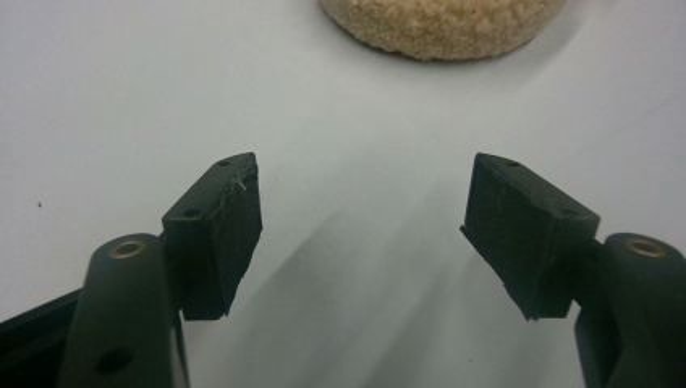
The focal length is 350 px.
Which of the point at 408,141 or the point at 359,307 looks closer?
the point at 359,307

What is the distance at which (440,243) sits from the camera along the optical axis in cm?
11.8

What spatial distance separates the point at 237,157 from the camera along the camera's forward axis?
0.098 m

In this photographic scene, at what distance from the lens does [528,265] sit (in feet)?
0.252

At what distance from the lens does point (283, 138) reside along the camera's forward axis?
14.3cm

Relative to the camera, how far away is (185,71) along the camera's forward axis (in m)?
0.165

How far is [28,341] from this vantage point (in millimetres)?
61

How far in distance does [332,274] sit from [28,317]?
7.5cm

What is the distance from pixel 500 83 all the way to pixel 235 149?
0.120 metres

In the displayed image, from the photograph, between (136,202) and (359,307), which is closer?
(359,307)

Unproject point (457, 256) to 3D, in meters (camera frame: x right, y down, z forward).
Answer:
(0.038, 0.021, 0.116)

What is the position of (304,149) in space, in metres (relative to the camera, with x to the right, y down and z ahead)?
(-0.015, -0.018, 0.140)

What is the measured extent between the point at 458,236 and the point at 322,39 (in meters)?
0.119

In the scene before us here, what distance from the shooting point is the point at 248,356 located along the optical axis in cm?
10.2

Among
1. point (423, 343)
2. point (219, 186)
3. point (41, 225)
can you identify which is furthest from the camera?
point (41, 225)

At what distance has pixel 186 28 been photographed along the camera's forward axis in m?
0.183

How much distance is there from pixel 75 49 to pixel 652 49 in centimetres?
28.4

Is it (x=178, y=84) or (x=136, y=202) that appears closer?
(x=136, y=202)

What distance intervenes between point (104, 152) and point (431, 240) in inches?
5.24

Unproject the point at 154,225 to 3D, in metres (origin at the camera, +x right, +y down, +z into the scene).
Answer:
(-0.067, 0.012, 0.125)

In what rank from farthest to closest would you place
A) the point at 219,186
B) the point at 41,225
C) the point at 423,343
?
1. the point at 41,225
2. the point at 423,343
3. the point at 219,186

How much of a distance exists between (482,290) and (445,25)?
4.06 inches

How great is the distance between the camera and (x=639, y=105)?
5.79 inches
